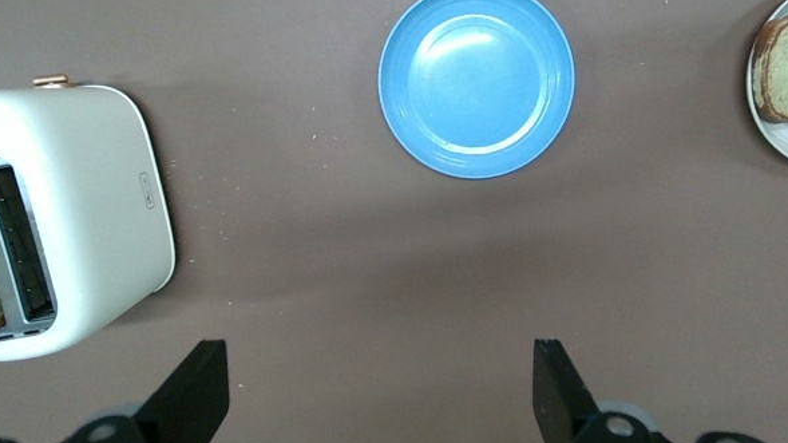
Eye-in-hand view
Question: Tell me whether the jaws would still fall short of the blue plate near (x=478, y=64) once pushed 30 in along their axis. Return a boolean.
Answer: false

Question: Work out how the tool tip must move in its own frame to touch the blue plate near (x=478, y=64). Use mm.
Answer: 75 right, 121 up, 385 forward

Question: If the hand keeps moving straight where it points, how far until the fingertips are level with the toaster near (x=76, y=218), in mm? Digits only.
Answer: 256

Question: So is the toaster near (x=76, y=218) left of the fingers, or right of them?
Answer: left

